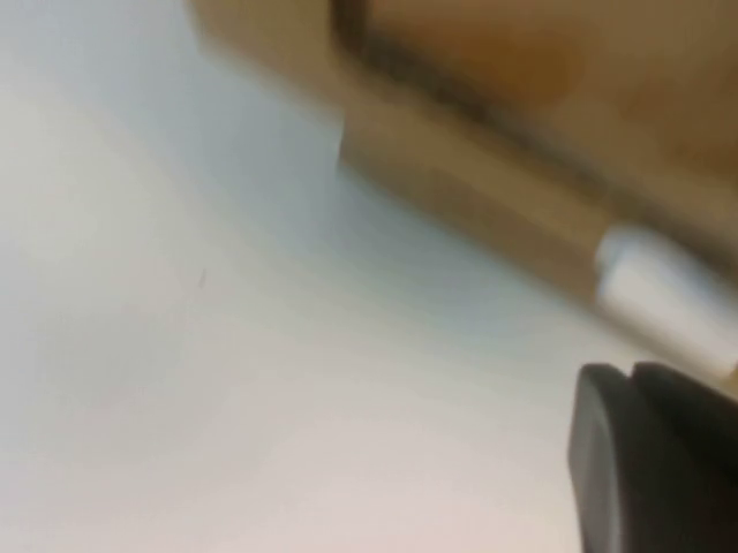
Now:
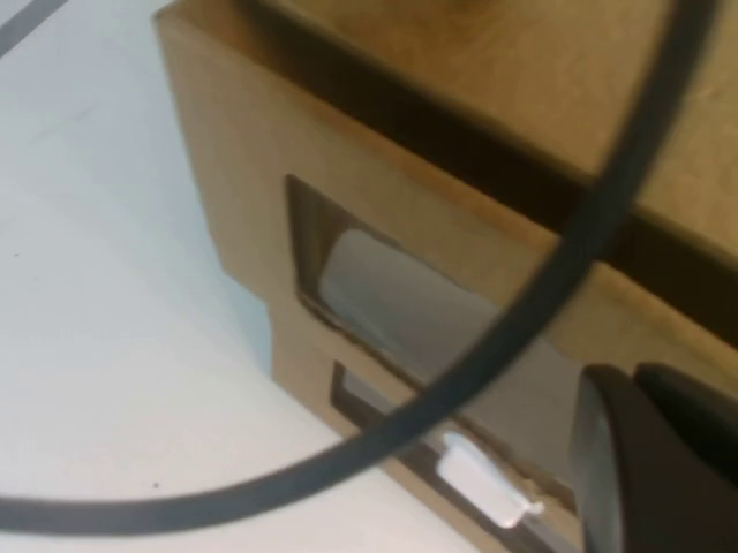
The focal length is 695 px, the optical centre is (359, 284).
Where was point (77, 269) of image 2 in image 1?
[74, 54]
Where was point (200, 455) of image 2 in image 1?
[254, 256]
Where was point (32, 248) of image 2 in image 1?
[15, 31]
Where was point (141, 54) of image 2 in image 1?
out of view
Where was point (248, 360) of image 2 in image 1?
[301, 155]
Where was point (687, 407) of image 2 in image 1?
on the gripper
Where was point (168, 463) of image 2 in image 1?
[216, 265]
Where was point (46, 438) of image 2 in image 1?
[55, 238]
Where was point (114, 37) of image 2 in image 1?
out of view
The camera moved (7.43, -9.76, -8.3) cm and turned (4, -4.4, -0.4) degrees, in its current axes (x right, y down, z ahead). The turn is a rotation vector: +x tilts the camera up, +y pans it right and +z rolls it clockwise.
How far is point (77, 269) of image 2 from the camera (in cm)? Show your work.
Match in image 1: (74, 54)
Lens distortion: small
Corrected for the turn = (74, 54) rotated by (-4, 4.4, 0.4) degrees = (141, 110)
Shift in y = 110 - 269 = -159 px
Pixels from centre = 110 - 284 = -174 px
Depth = (focal length × move down - pixels from centre × move ahead) / shift = (695 × (-9.76) - (-174) × (-8.3)) / (-159) = (-6783.2 - 1444.2) / (-159) = -8227.4 / (-159) = 51.7 cm
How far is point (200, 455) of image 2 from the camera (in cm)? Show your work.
Match in image 1: (254, 256)
Lens distortion: small
Corrected for the turn = (254, 256) rotated by (-4, 4.4, 0.4) degrees = (308, 304)
Shift in y = 304 - 455 = -151 px
Pixels from centre = 304 - 284 = 20 px
Depth = (focal length × move down - pixels from centre × move ahead) / shift = (695 × (-9.76) - 20 × (-8.3)) / (-151) = (-6783.2 - (-166)) / (-151) = -6617.2 / (-151) = 43.8 cm
